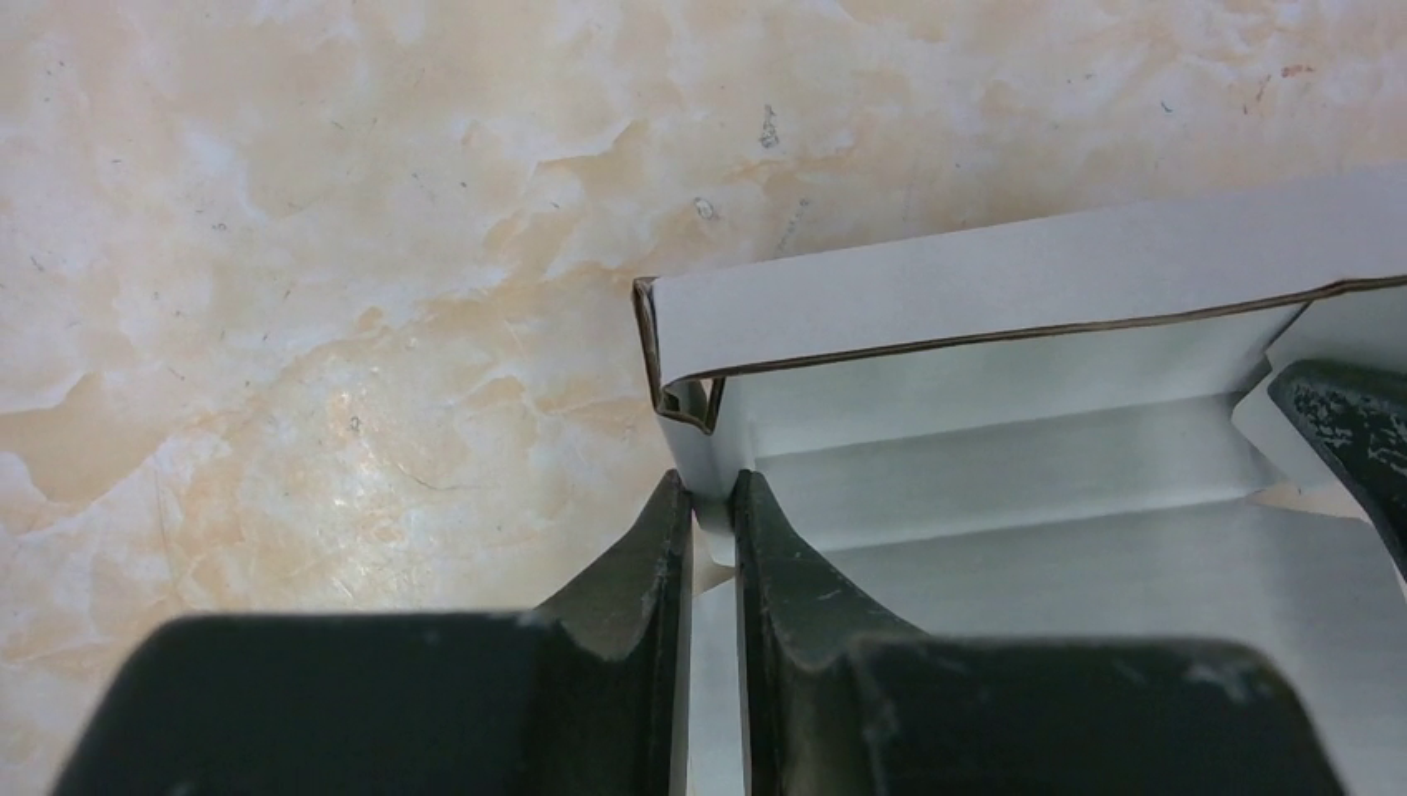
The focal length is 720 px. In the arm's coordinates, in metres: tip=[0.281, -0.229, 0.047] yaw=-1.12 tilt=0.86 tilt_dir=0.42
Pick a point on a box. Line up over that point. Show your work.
Box: at (984, 388)
Where the gripper would land: (711, 472)
Offset right in the picture ≈ 0.058 m
Offset up in the picture ≈ 0.022 m
Picture right, in the arm's axes = (cos(yaw), sin(yaw)) = (cos(-1.12), sin(-1.12)) = (0.436, -0.900)
Picture up, in the arm's axes = (-sin(yaw), cos(yaw)) = (0.900, 0.436)
Move = offset right × picture right + offset up × picture up = 0.058 × (0.436, -0.900) + 0.022 × (0.900, 0.436) = (0.045, -0.043) m
New position = tip + move = (0.281, -0.229) + (0.045, -0.043) = (0.326, -0.272) m
Distance to move = √(0.045² + (-0.043)²) = 0.062 m
Lined up already (within 0.02 m)? 0.062 ≥ 0.02, so no
